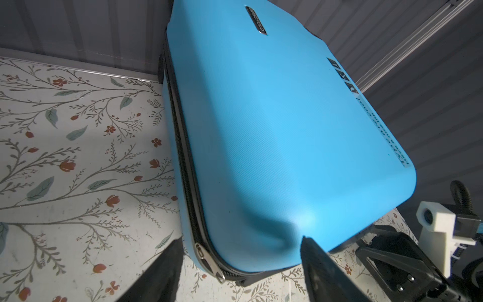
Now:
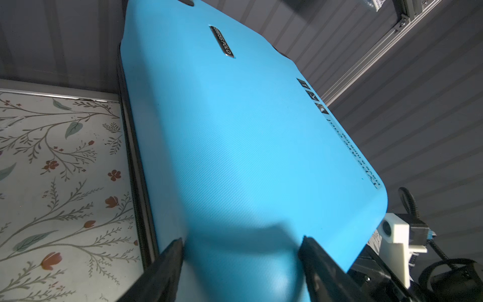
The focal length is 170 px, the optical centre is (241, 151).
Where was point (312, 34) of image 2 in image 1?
[347, 13]
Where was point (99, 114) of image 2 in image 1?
[145, 91]
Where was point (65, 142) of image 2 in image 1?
[120, 112]
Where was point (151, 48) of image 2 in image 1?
[195, 23]
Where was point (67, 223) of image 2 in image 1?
[122, 175]
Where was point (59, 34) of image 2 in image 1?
[117, 20]
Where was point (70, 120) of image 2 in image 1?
[123, 95]
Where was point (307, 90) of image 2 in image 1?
[337, 69]
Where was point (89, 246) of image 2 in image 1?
[138, 194]
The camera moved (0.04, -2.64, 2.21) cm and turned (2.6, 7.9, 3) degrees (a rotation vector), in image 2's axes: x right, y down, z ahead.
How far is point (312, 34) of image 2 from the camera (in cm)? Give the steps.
In image 1: (347, 13)
Lens distortion: small, but non-square pixels can throw off triangulation
Depth by eye ≈ 44.8 cm
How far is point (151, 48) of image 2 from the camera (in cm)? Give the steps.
In image 1: (195, 23)
Lens distortion: small, but non-square pixels can throw off triangulation
Depth by eye ≈ 13.7 cm
